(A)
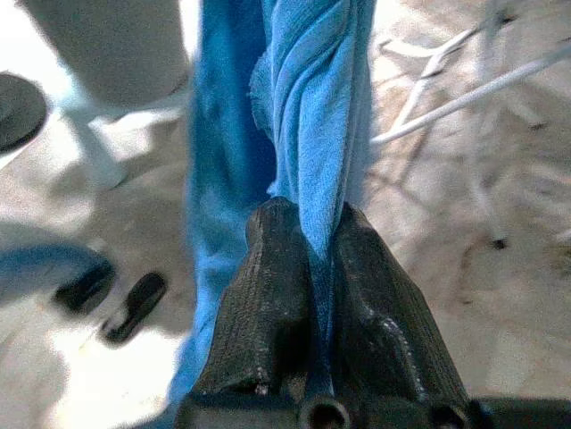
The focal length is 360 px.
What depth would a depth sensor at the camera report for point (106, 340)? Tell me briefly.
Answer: About 79.8 cm from the camera.
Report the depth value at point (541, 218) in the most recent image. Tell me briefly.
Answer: Looks like 104.4 cm.
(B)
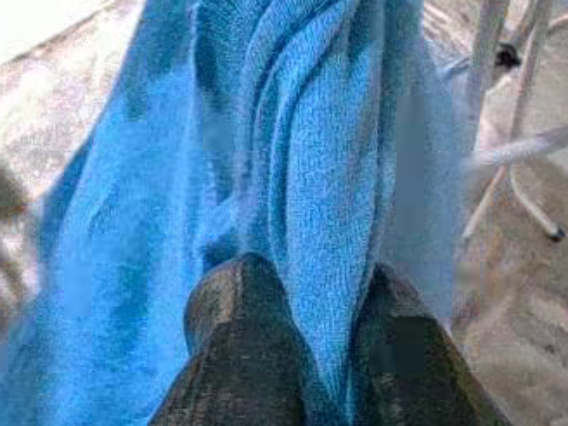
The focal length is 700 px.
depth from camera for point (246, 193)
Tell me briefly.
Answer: It's about 9.0 cm away.
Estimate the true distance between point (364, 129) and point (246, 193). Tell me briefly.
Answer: Close to 1.9 cm.
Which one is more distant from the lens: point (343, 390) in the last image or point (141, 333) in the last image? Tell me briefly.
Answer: Point (141, 333) in the last image sits farther back.
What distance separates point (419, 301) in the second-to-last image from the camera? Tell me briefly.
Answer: I'd say 6.3 cm.
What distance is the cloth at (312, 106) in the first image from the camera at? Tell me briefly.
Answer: Approximately 7.6 cm.
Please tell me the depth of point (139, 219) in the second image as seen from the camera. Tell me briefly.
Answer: Its depth is about 12.6 cm.
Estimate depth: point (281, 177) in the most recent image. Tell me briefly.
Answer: Looks like 8.1 cm.
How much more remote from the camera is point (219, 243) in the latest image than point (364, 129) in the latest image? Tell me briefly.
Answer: Point (219, 243) in the latest image is 2.5 cm farther back.
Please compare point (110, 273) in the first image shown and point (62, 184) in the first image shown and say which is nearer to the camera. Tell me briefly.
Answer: Point (110, 273) in the first image shown.
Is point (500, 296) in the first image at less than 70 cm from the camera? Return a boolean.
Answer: False
